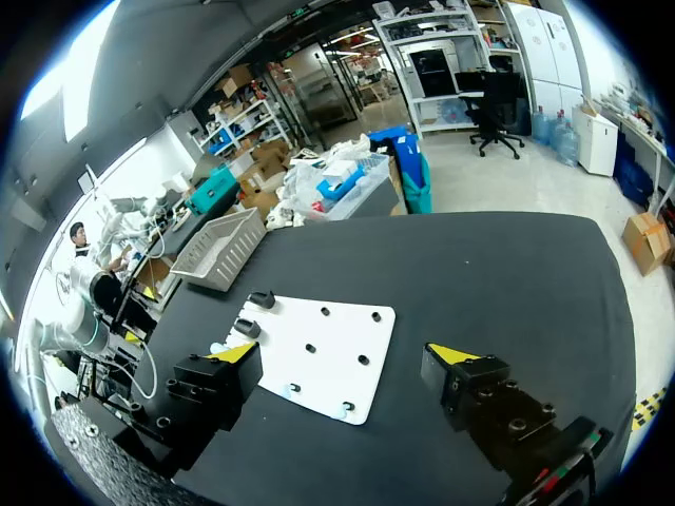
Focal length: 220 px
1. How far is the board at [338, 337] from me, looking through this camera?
29.0 centimeters
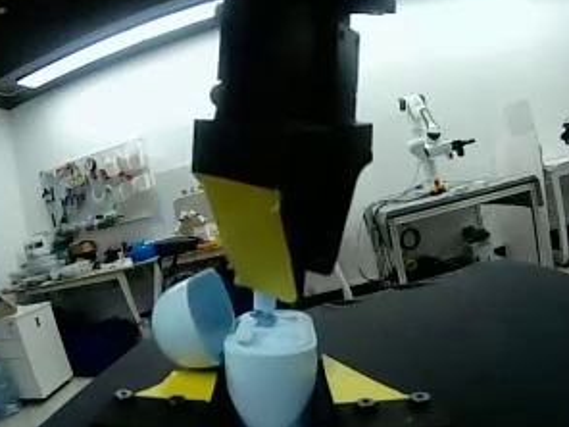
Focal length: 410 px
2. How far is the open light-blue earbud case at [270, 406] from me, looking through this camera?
9.2 centimeters
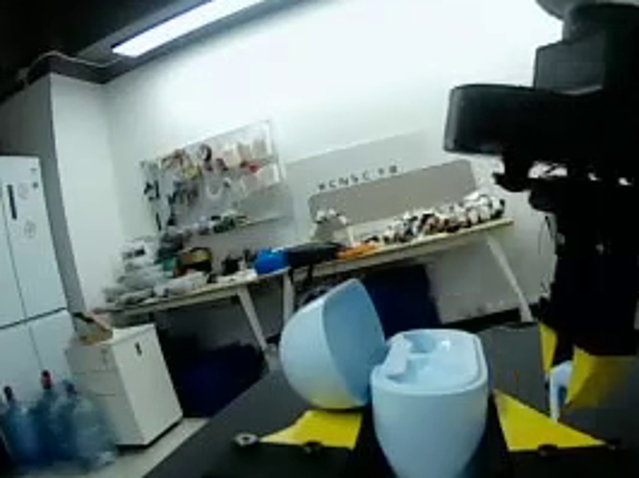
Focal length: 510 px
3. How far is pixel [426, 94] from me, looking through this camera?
302.4 centimeters
